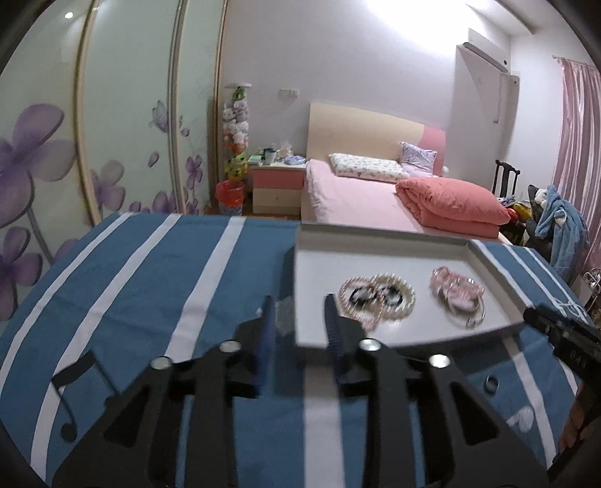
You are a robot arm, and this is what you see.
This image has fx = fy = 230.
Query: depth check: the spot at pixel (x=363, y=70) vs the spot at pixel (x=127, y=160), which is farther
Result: The spot at pixel (x=363, y=70).
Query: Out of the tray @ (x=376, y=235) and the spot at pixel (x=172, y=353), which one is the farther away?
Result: The tray @ (x=376, y=235).
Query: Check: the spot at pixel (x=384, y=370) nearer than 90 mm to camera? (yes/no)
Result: Yes.
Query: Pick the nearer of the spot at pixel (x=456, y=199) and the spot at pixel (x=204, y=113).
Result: The spot at pixel (x=456, y=199).
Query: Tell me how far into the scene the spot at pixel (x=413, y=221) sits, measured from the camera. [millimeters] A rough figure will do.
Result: 1212 mm.
